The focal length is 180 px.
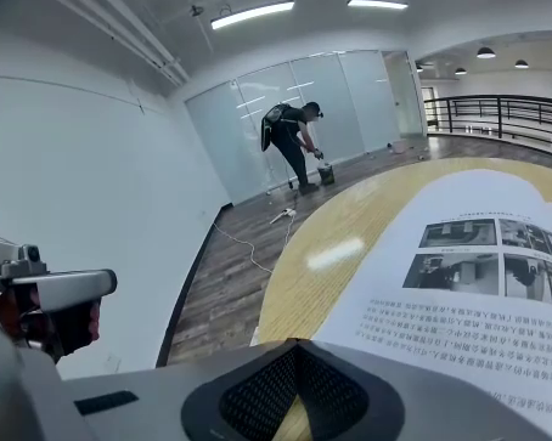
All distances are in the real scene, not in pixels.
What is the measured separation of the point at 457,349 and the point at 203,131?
4167mm

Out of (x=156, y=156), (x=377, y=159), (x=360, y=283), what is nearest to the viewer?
(x=360, y=283)

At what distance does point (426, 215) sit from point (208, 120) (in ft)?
13.314

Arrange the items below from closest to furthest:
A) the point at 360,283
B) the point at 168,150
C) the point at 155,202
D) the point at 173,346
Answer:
1. the point at 360,283
2. the point at 173,346
3. the point at 155,202
4. the point at 168,150

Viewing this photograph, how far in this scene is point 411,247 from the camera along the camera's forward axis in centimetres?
15.0

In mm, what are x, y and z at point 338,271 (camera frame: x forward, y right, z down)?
(165, 60, 48)

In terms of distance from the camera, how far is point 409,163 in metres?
2.426

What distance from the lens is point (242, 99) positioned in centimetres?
333.6

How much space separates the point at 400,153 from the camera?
10.007 ft

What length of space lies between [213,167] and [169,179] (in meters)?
1.541

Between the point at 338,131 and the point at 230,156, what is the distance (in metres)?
2.299

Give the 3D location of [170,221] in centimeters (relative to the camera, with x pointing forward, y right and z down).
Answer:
(196.3, -117.1, -1.4)

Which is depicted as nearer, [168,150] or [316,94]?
[168,150]

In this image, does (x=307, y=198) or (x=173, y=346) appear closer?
(x=173, y=346)

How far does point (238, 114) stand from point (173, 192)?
6.944 feet

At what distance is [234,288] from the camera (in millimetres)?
1422

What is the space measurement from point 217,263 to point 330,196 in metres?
1.592

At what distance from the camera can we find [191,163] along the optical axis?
3256mm

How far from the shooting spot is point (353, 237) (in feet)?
0.666

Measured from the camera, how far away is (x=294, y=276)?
0.184 meters

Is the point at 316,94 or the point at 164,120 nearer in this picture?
the point at 164,120

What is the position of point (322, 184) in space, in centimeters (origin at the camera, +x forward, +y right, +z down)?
(291.8, 73.9, -59.9)

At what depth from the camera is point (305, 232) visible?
0.254 meters
